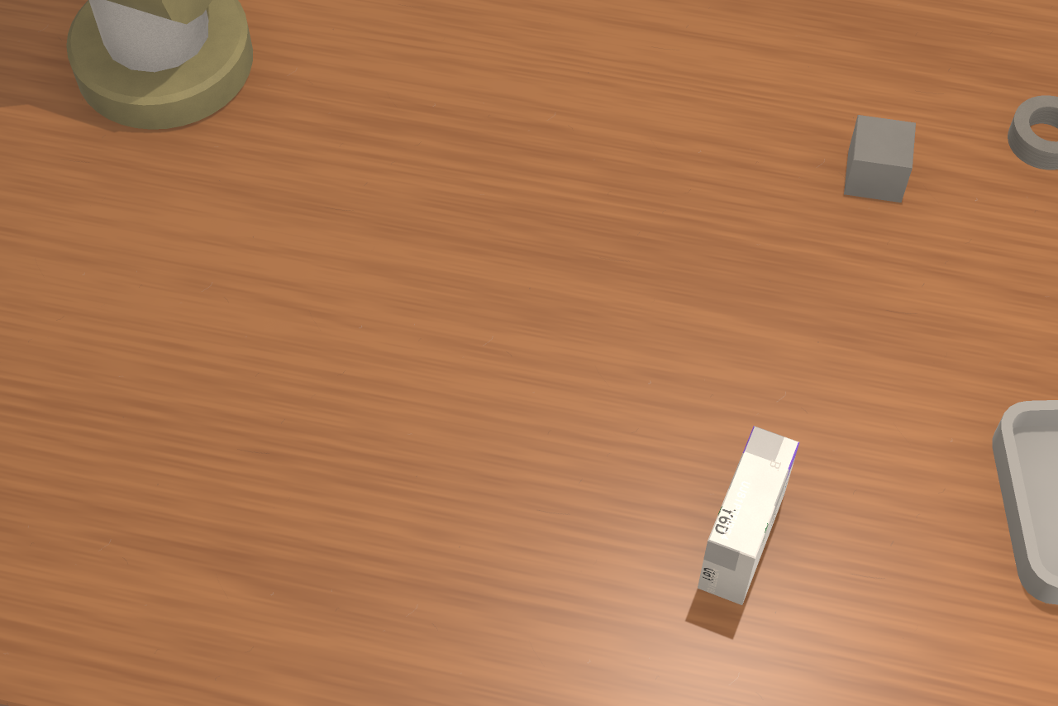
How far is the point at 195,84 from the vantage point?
1.159 m

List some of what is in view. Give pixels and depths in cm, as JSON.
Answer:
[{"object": "box", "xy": [747, 515], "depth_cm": 94.1}]

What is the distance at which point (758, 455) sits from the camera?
3.156 feet

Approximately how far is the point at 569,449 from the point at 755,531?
0.155 metres

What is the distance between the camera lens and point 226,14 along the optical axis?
3.916 ft

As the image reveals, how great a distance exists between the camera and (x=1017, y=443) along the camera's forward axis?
1.041 m

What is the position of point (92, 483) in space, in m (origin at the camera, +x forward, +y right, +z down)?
(1.032, -0.277, 0.083)

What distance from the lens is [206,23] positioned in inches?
46.35

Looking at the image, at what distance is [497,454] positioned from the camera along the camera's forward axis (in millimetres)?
1042

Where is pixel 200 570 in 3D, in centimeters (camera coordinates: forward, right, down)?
(100.0, -20.3, 13.4)

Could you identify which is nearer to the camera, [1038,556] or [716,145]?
[1038,556]

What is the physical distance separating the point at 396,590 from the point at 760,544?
22.6 cm

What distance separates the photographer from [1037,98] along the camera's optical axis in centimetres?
117.0

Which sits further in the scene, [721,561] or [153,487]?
[153,487]

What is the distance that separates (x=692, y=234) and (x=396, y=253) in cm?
20.6

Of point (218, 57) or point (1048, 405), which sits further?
point (218, 57)

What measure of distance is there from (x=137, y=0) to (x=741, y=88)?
17.20 inches

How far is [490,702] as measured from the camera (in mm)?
956
